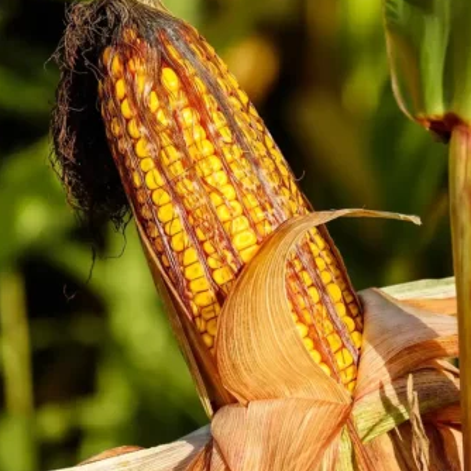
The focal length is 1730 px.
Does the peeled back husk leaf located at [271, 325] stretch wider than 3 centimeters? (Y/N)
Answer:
Y
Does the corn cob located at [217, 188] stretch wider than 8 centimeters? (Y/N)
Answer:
N
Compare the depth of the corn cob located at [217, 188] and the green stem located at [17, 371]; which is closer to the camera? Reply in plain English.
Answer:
When the corn cob located at [217, 188] and the green stem located at [17, 371] are compared by distance to the camera, the closer is the corn cob.
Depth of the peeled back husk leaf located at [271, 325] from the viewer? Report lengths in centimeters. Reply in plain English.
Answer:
The distance between the lens and the peeled back husk leaf located at [271, 325] is 59.9 centimeters.
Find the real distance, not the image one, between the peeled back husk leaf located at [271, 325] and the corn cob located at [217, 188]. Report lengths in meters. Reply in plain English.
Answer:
The vector from the peeled back husk leaf located at [271, 325] to the corn cob located at [217, 188] has a length of 0.056 meters.
